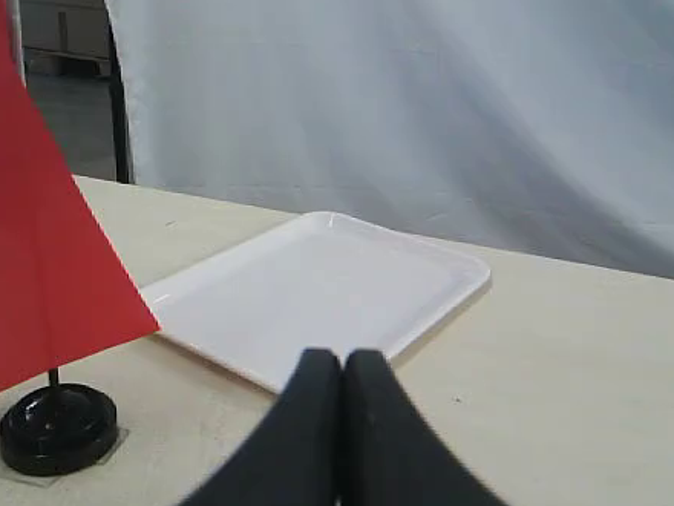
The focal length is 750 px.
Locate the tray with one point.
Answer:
column 317, row 293
